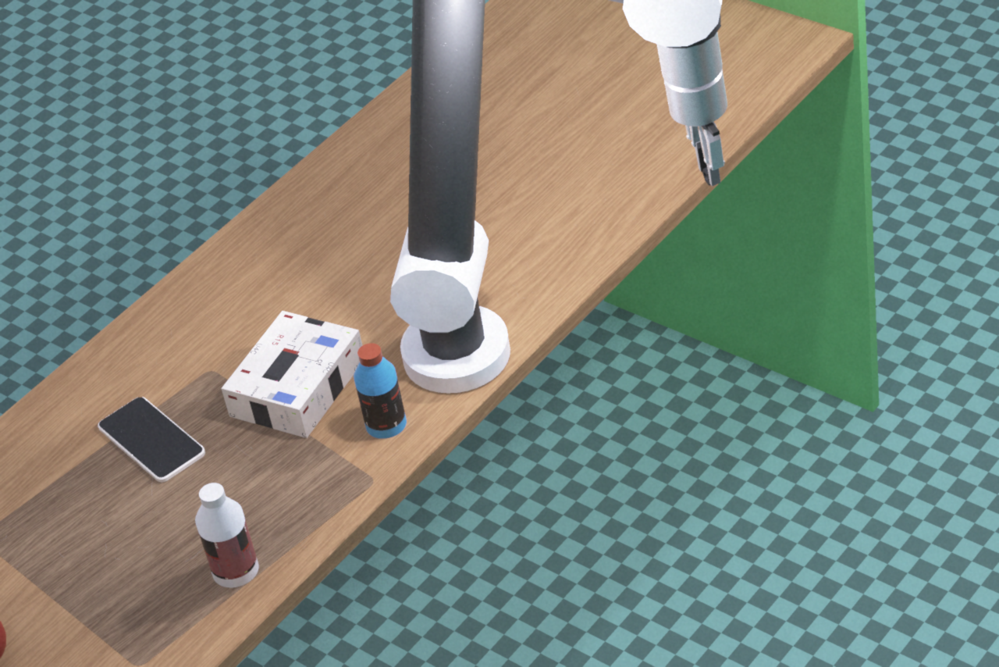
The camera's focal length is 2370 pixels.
> If I'm looking through this camera, how far away is the phone near (x=151, y=439) in centimeters? Number only.
312
> ok so the surface at (x=487, y=633) and the surface at (x=249, y=574), which one is further away from the camera in this shot
surface at (x=487, y=633)
> Estimate, in the real 3D scene, the distance from the phone near (x=151, y=439) to the bottle near (x=225, y=538). I need it in centimeters. Number only.
31
> Straight-line distance, the surface at (x=697, y=262) to the box near (x=293, y=374) in centimeters? Number only.
124
> Which is at a greater distance from the camera, the surface at (x=697, y=262) or the bottle near (x=225, y=538)?
surface at (x=697, y=262)
> Is the surface at (x=676, y=494) nearer the camera than the box near (x=293, y=374) is? (Y/N)
N
> What is the depth value of the surface at (x=10, y=428) in centimeters? Number only.
318
